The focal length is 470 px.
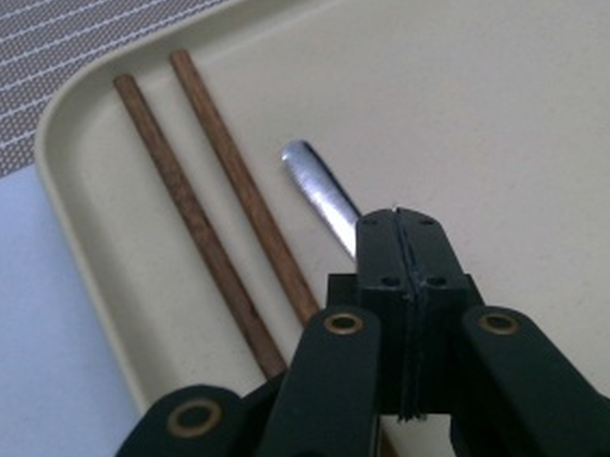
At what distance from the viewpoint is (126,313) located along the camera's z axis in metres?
0.13

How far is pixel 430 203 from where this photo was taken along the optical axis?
13.8 centimetres

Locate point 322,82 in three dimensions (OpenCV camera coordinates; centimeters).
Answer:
(0.6, -5.1, 16.2)

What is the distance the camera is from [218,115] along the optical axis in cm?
15.8

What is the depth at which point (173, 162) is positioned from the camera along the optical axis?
14.9 centimetres

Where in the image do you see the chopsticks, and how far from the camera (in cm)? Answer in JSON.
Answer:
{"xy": [190, 201], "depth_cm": 14.3}

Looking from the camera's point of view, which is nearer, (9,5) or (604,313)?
(604,313)

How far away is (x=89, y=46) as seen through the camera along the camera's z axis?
18.3cm

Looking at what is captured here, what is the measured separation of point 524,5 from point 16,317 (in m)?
0.20

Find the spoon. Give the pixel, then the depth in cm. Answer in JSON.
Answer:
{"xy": [320, 186], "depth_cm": 14.2}

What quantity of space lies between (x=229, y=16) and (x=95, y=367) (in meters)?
0.12

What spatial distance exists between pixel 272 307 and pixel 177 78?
89 mm

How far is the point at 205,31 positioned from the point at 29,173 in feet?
0.25

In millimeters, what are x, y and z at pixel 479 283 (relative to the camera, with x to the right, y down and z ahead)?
(48, 15, 126)

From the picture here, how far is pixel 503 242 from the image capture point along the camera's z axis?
0.428 feet

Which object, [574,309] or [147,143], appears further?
[147,143]

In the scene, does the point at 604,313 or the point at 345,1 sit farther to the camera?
the point at 345,1

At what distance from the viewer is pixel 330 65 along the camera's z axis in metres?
0.17

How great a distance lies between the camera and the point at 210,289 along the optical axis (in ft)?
0.44
